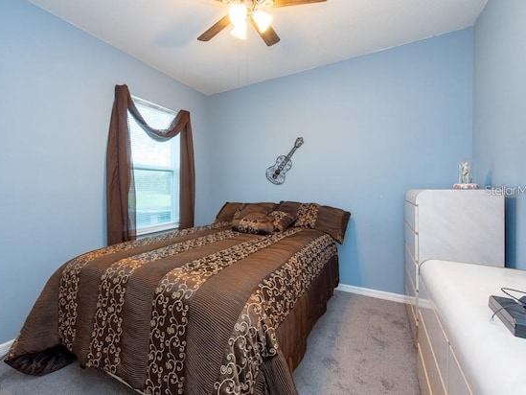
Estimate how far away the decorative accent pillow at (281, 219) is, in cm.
254.2
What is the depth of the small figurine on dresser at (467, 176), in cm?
182.2
